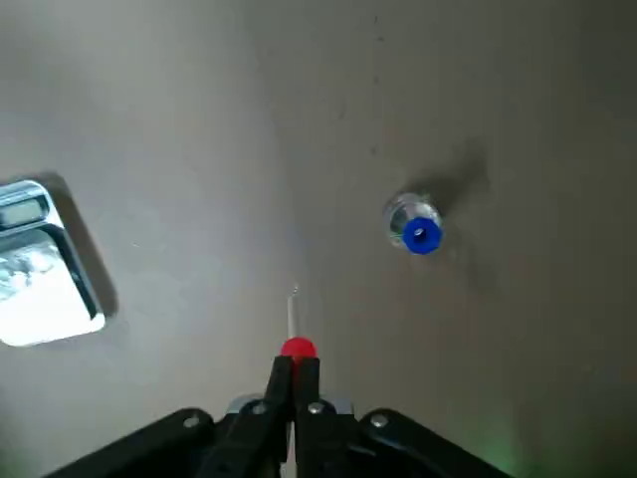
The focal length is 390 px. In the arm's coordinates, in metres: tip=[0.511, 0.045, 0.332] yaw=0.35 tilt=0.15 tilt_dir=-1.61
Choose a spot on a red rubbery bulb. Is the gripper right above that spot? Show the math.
Red rubbery bulb: at (299, 348)
Where the gripper would land: (329, 216)
Error right in the image ≈ -0.001 m
Error up in the image ≈ 0.007 m (measured parallel to the ground, though from here the point appears below the landing spot)
Image right, in the arm's axes = (cos(yaw), sin(yaw)) = (cos(0.35), sin(0.35)) = (0.939, 0.343)
Image up, in the arm's axes = (-sin(yaw), cos(yaw)) = (-0.343, 0.939)
Move = error right * image right + error up * image up = -0.001 * (0.939, 0.343) + 0.007 * (-0.343, 0.939) = (-0.003, 0.006) m
New position = tip + move = (0.511, 0.045) + (-0.003, 0.006) = (0.508, 0.051) m
Length of the move = sqrt((-0.003)^2 + 0.006^2) = 0.007 m
Lined up (within 0.02 m)? 0.007 < 0.02, so yes
